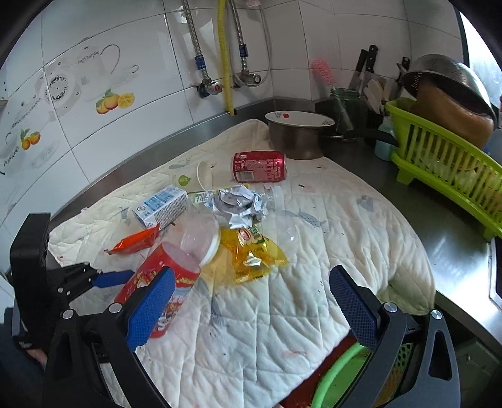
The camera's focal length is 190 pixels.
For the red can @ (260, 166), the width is 6.6cm.
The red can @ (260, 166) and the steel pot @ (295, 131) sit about 13.8cm from each other.
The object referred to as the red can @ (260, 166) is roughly 10.7cm long.
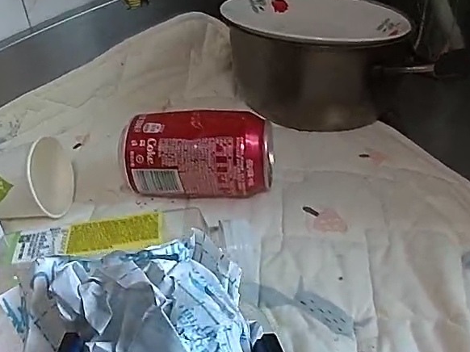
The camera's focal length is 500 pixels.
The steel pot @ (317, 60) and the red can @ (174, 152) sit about 15.2cm from each other.
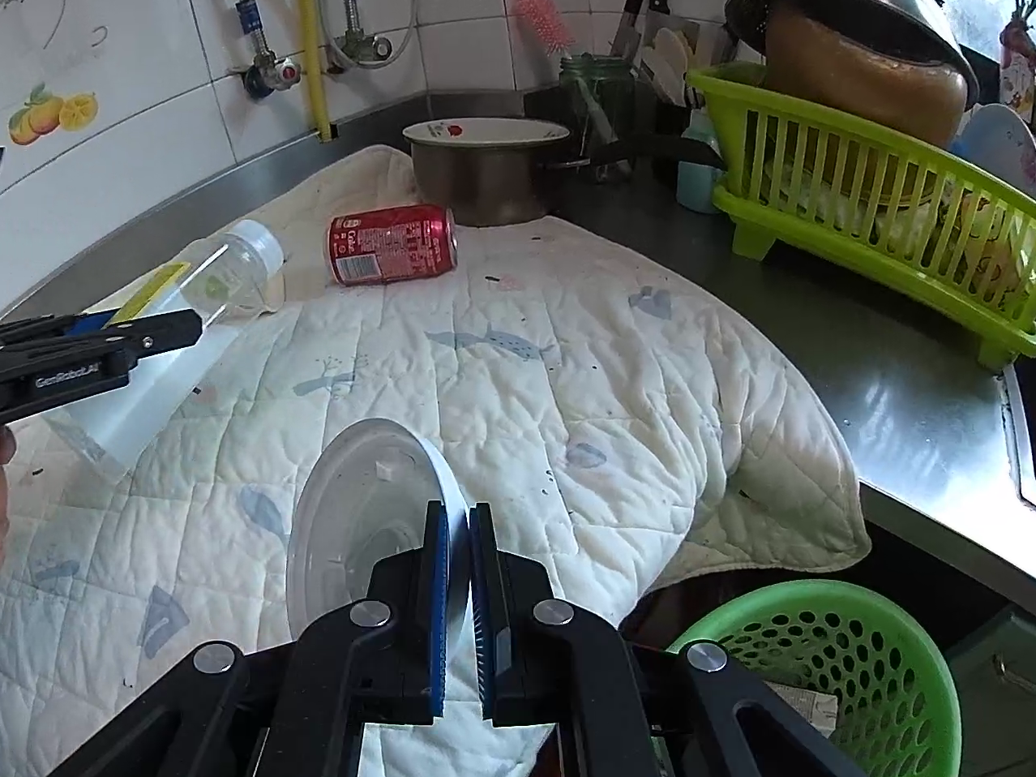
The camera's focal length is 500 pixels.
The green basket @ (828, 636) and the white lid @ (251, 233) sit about 46.8cm from each other.
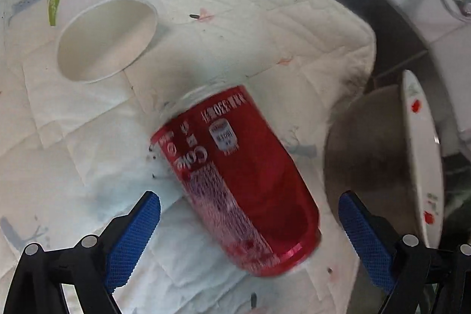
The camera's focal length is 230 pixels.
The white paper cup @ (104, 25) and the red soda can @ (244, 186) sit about 11.9cm from each other.
